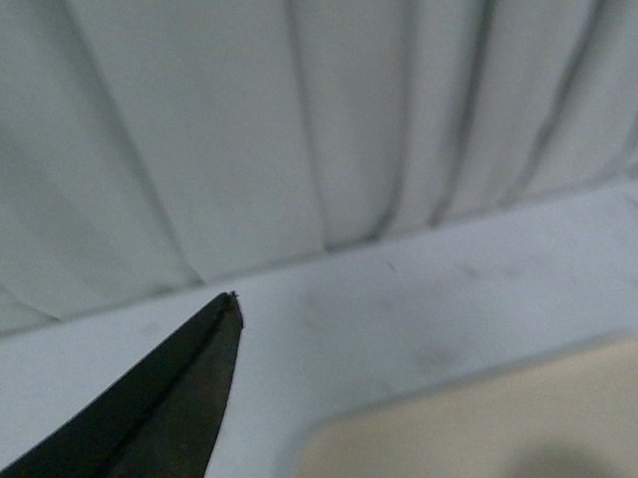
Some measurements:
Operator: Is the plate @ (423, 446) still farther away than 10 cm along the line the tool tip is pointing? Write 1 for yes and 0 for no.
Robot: 1
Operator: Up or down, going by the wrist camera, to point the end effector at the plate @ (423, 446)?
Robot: Down.
